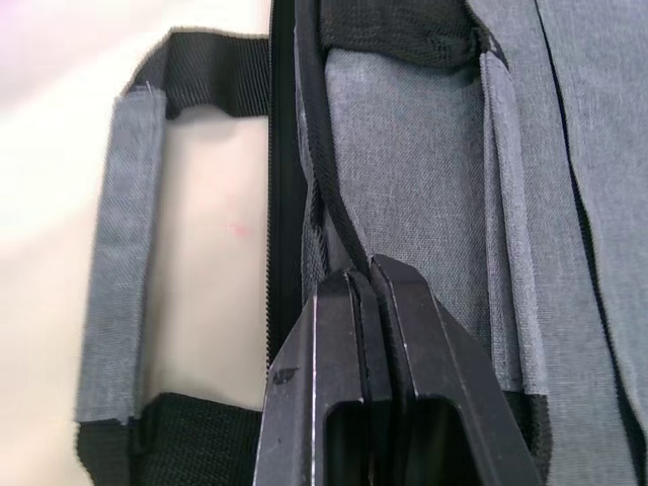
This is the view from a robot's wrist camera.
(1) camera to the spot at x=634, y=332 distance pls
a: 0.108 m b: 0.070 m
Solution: a
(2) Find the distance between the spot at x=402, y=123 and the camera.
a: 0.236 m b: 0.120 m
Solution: b
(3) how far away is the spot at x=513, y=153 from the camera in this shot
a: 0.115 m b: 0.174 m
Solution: a
